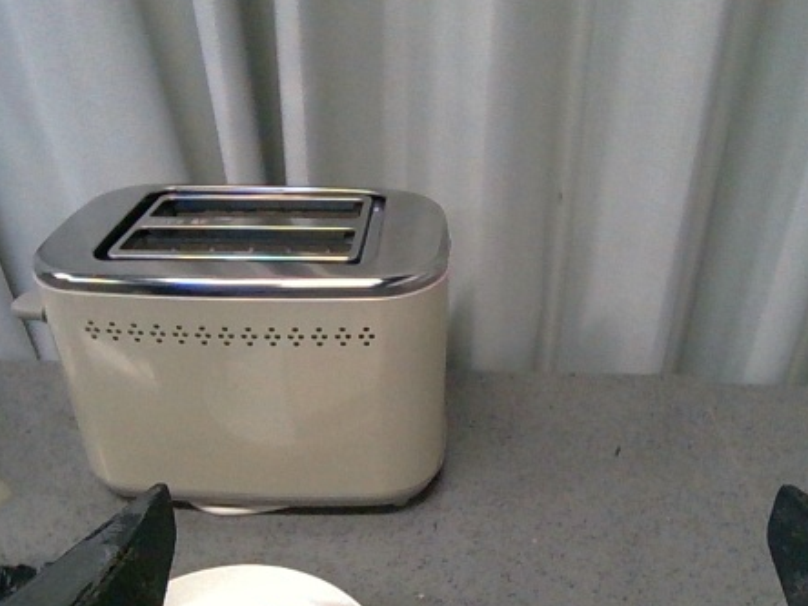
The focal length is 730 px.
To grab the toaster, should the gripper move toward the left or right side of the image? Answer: left
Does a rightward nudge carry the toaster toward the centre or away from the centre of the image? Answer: toward the centre
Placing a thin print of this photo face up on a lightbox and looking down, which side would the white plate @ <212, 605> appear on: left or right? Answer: left
